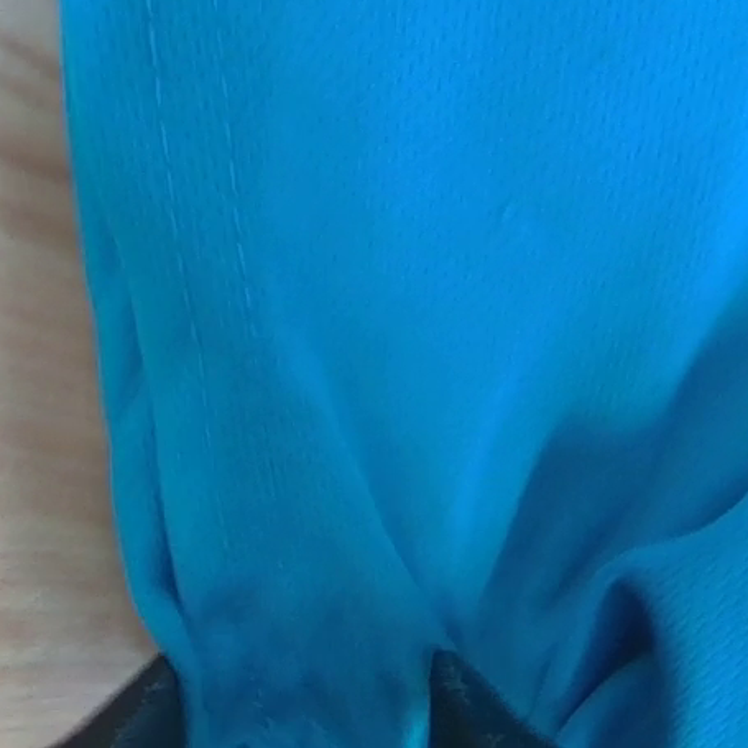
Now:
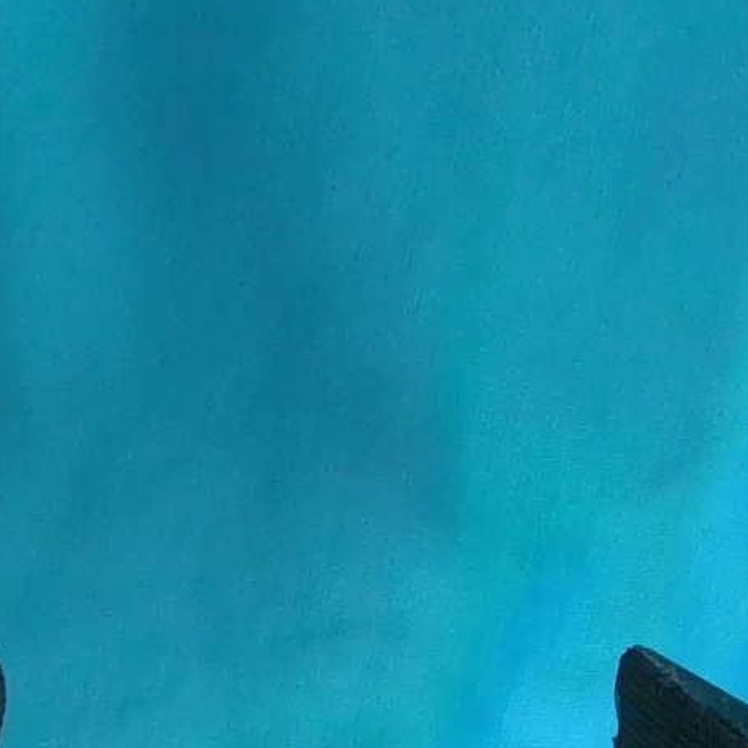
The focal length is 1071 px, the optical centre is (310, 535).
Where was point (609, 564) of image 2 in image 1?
out of view
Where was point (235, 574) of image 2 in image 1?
out of view
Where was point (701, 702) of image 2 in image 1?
on the gripper
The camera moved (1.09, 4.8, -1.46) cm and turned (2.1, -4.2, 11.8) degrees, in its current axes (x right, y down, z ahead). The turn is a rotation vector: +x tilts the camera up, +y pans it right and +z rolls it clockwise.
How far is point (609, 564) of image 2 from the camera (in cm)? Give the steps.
Match in image 1: out of view, so can't triangulate
Depth by eye ~ 19.8 cm
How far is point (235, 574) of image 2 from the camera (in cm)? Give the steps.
Match in image 1: out of view, so can't triangulate
Depth by eye ~ 18.0 cm
